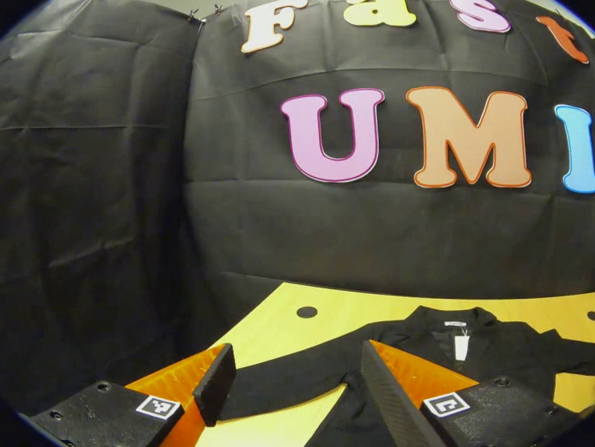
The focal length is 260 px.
Prompt: Let me know the depth of the black garment at pixel (491, 351). [m] Just the number.
Response: 0.300

Prompt: Let me know the depth of point (453, 253). [m] Just the number.
Response: 0.580

Prompt: How far away does point (145, 126) sit from the point where this was shot, in m? Just the number.
Response: 0.654

Prompt: Compute the norm of the vector from point (453, 253) to the black garment at pixel (491, 351). [m] Just the number.
Response: 0.335

Prompt: What's the depth of point (301, 38) in this frame, in m? Just the number.
Response: 0.613

